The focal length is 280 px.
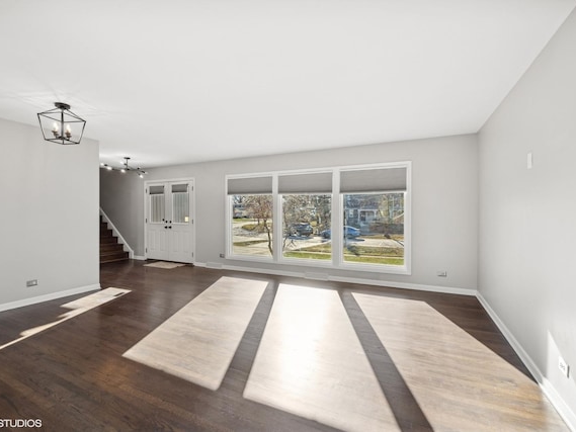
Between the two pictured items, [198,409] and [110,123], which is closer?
[198,409]

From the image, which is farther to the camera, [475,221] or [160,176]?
[160,176]

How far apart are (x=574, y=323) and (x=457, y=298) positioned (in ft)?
9.28

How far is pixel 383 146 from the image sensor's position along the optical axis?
5.19 m

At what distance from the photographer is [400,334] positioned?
3165 mm

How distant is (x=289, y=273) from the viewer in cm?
598

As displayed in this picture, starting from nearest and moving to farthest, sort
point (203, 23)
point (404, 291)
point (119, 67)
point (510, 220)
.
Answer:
1. point (203, 23)
2. point (119, 67)
3. point (510, 220)
4. point (404, 291)

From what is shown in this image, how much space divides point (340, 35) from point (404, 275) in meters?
4.19

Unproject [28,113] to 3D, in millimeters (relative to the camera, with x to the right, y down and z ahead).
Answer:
(-3383, -1333, 3572)

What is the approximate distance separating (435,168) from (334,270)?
8.54 ft

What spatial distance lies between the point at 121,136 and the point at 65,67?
2341 millimetres

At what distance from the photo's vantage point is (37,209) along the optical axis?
4.12m

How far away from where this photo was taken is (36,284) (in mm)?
4114

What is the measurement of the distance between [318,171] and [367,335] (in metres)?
3.46

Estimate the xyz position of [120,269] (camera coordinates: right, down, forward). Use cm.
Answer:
(-400, 128, 659)

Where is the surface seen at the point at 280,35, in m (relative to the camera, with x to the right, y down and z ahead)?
(-0.05, -1.31, 2.03)

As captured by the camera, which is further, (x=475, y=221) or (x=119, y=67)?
(x=475, y=221)

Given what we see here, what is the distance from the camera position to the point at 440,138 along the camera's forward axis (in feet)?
15.7

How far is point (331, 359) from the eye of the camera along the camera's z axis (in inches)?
103

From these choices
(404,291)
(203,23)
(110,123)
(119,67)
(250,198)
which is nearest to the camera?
(203,23)

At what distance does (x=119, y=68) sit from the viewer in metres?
2.47

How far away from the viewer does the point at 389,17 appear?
6.10 ft

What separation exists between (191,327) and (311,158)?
12.8 ft
